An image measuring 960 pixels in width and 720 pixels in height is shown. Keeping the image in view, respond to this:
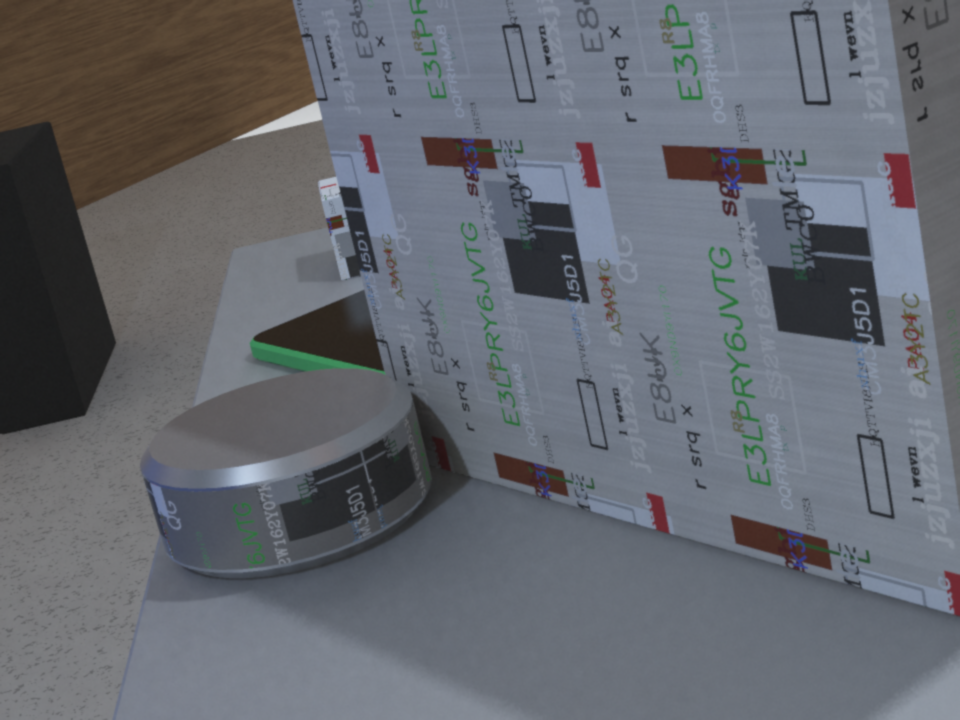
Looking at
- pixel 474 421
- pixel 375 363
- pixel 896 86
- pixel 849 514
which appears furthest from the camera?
pixel 375 363

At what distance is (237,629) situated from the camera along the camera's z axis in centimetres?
47.5

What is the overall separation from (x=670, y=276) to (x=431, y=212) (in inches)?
3.82

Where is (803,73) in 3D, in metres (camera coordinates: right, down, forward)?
(0.070, -0.062, 0.375)

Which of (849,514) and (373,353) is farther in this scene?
(373,353)

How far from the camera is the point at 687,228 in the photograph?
42.1cm

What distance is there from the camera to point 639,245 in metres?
0.438

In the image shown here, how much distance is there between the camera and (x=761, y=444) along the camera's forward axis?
1.408 feet

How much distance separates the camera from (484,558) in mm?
484

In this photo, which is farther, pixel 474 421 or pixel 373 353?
pixel 373 353

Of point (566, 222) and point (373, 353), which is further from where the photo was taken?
point (373, 353)

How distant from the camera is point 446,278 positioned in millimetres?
511

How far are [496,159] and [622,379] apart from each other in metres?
0.069

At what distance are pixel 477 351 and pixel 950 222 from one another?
0.576 ft

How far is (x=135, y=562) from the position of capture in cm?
223.1

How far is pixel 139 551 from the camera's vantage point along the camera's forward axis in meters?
2.263

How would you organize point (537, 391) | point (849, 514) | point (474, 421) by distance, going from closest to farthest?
point (849, 514) < point (537, 391) < point (474, 421)

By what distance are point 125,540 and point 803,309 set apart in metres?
2.002

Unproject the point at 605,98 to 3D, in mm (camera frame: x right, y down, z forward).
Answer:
(31, -64, 427)

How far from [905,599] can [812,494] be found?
3.3 centimetres

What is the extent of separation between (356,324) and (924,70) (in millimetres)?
371

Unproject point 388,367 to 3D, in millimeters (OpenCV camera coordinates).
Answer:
(-29, 2, 555)

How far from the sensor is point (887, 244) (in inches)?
14.71
